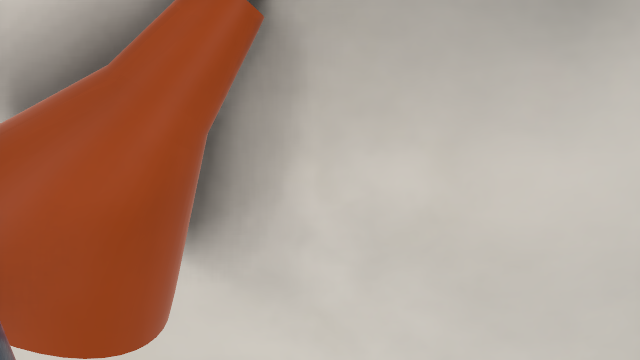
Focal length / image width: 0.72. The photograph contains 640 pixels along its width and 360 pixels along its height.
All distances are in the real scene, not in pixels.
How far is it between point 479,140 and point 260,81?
100 millimetres

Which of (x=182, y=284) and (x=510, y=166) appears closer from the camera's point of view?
(x=510, y=166)

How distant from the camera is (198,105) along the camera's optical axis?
16.8 cm

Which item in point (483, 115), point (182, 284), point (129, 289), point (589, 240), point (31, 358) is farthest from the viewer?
point (31, 358)

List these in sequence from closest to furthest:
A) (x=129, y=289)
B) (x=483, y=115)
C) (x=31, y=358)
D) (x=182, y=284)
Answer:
(x=129, y=289)
(x=483, y=115)
(x=182, y=284)
(x=31, y=358)

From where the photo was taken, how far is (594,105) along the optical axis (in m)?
0.192

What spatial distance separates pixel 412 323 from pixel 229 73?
6.80 inches

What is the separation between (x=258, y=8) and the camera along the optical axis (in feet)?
0.616

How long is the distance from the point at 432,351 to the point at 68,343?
0.641ft

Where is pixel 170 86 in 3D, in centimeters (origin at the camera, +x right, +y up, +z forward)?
(-5.2, 3.2, 16.1)

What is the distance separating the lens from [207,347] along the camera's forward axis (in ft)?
0.951

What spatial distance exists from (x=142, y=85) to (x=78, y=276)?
67 millimetres

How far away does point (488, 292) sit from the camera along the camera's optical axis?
9.67 inches

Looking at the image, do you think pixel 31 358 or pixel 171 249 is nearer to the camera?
pixel 171 249

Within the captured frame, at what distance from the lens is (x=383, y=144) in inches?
8.30

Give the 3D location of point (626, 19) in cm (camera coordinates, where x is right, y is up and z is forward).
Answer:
(11.6, 6.1, 17.6)

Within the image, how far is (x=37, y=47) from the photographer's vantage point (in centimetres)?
20.6

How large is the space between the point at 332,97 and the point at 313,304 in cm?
12.3

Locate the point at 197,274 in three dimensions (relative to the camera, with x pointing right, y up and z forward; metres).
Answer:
(-0.069, -0.053, 0.261)

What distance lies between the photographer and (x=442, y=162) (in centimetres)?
21.2

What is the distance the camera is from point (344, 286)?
0.254 meters

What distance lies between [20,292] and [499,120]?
0.619 ft

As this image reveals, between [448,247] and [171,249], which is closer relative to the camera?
[171,249]
